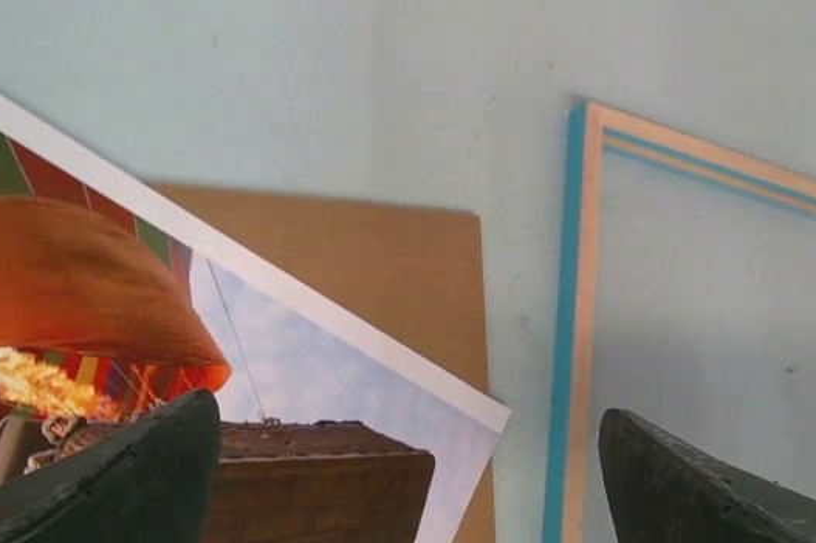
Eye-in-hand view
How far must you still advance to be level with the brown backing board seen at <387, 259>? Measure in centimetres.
21 centimeters.
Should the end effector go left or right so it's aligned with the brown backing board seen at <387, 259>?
Left.
